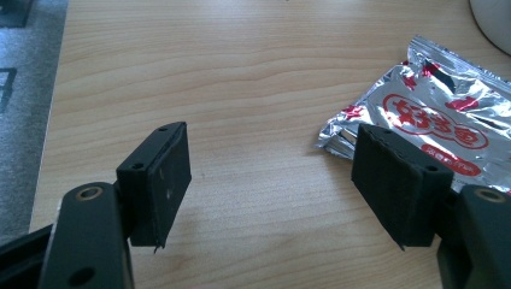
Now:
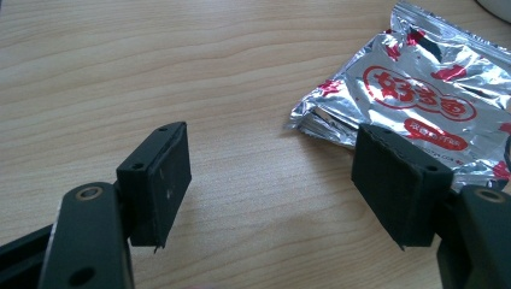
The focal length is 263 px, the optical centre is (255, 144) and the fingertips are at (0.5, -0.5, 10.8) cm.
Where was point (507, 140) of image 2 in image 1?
out of view
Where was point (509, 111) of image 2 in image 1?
out of view
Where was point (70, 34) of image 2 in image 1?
[122, 53]
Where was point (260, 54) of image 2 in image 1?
[289, 79]
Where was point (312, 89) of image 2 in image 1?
[337, 113]
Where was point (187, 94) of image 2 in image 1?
[224, 112]
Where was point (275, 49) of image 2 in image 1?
[302, 75]
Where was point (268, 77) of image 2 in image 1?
[296, 100]
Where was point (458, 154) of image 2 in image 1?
[472, 179]
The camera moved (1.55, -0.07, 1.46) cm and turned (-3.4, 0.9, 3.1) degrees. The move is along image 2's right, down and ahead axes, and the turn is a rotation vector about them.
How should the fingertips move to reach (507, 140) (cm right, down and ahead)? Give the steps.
Same point in image 1: out of view, so can't triangulate
Depth ≈ 14.1 cm
Right of the camera ≈ 13.7 cm
Down from the camera ≈ -0.2 cm
From the fingertips = (right, down, depth) - fingertips = (13.7, -0.2, 14.1) - (0.5, -0.5, 10.8) = (13.2, 0.3, 3.3) cm
If I closed now, would that point be between the fingertips? no
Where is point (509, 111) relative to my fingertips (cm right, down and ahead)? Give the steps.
Same point in image 1: out of view, so can't triangulate
Depth ≈ 16.3 cm
Right of the camera ≈ 15.9 cm
Down from the camera ≈ -2.1 cm
From the fingertips = (right, down, depth) - fingertips = (15.9, -2.1, 16.3) - (0.5, -0.5, 10.8) = (15.4, -1.6, 5.5) cm
If I closed now, would that point be between the fingertips? no
